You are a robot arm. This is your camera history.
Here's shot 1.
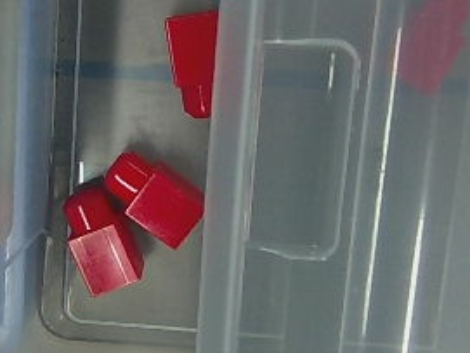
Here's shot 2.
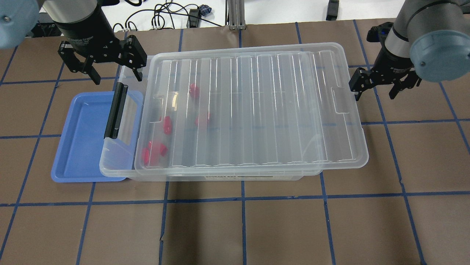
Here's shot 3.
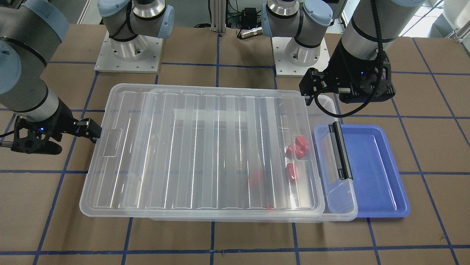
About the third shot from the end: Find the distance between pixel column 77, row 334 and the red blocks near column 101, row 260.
72 mm

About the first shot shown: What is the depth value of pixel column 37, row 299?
488 mm

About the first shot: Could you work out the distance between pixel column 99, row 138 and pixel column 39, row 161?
38 mm

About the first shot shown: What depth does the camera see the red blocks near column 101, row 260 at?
447 mm

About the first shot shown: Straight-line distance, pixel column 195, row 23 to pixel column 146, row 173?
86 mm

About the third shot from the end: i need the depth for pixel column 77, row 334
493 mm

